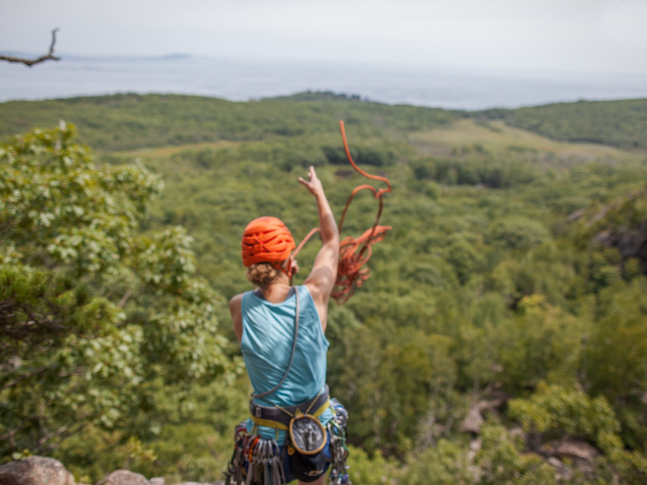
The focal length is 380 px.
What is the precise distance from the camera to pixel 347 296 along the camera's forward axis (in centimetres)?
291

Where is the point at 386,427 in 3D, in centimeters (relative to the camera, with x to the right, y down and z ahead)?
(364, 1072, 2206)

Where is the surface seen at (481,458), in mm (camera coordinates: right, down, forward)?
(4350, 5971, 10533)

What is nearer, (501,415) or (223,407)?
(223,407)

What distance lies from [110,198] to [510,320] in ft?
89.7

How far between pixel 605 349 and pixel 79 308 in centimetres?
2015

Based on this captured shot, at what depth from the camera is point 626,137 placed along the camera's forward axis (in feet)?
244

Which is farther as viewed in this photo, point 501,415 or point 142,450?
point 501,415

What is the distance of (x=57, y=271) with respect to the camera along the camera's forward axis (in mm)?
4499

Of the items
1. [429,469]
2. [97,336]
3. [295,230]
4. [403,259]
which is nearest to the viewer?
[97,336]

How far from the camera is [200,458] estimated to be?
11102mm

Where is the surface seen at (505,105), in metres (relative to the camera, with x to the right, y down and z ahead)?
(31.59, -23.81, 66.26)

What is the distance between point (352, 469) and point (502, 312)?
26.8 meters

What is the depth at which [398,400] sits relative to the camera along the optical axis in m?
21.2

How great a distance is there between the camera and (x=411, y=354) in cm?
2194

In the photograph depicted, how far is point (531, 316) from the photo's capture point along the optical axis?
85.1 ft

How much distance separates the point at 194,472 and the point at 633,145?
90134 mm

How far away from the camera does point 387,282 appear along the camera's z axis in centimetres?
4900

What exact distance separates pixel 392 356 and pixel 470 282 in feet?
102

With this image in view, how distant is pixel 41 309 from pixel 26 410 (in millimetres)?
3153

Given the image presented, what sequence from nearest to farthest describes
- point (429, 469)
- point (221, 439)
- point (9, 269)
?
point (9, 269), point (429, 469), point (221, 439)

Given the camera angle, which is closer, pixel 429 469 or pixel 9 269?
pixel 9 269

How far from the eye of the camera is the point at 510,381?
22.1 m
